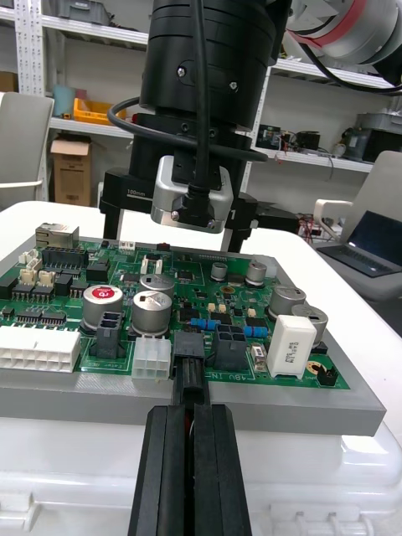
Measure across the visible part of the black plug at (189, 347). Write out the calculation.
True size ~ 1.3 cm
Endpoints: (172, 347), (203, 347)
Size in pixels = 203 - 172 = 31 px
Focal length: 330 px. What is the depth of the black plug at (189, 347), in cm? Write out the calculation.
Depth = focal length * true size / size in pixels = 330 * 1.3 / 31 = 13.8 cm
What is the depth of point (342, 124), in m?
2.924
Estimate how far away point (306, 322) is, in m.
0.138
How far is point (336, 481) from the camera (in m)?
0.143
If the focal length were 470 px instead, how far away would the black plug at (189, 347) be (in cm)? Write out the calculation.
Depth = focal length * true size / size in pixels = 470 * 1.3 / 31 = 19.7 cm
